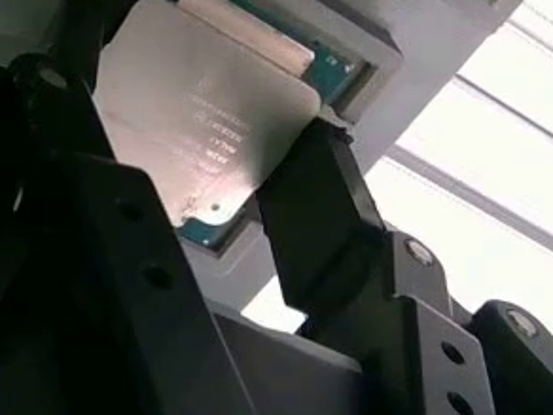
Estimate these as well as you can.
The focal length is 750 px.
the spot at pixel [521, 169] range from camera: 0.192 m
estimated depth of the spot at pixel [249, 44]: 0.141 m
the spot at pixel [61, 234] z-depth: 0.084 m
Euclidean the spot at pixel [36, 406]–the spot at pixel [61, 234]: 0.022 m
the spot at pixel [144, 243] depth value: 0.082 m
